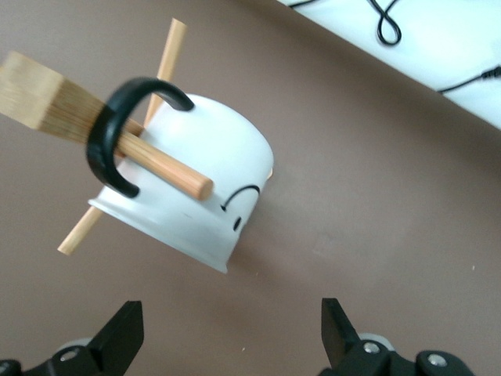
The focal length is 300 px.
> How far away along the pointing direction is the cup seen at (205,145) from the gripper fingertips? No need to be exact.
11 mm
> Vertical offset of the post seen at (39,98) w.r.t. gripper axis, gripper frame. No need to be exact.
103 mm up
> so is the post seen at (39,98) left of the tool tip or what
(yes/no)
yes
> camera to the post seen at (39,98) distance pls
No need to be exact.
122 mm
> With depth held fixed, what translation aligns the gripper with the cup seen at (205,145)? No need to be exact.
16 mm left, 87 mm up
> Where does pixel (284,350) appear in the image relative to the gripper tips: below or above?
below
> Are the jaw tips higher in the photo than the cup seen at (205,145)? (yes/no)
no
